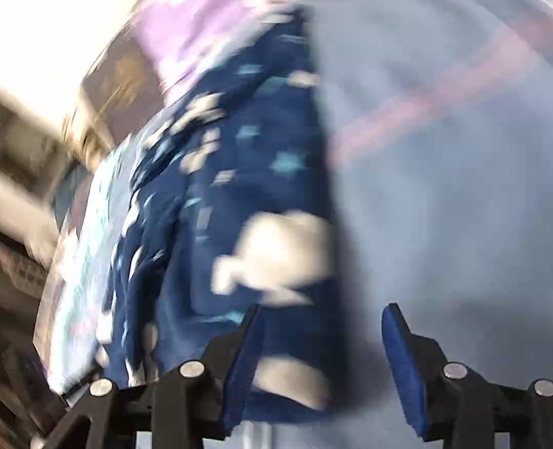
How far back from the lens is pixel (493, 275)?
Pixel (493, 275) sits about 0.118 m away.

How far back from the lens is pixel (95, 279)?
Pixel (95, 279) sits about 0.674 m away.

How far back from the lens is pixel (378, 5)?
Pixel (378, 5) sits about 0.293 m away.

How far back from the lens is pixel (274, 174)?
Pixel (274, 174) sits about 0.251 m away.

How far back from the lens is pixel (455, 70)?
Pixel (455, 70) sits about 0.175 m away.

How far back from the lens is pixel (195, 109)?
Pixel (195, 109) sits about 0.461 m away.

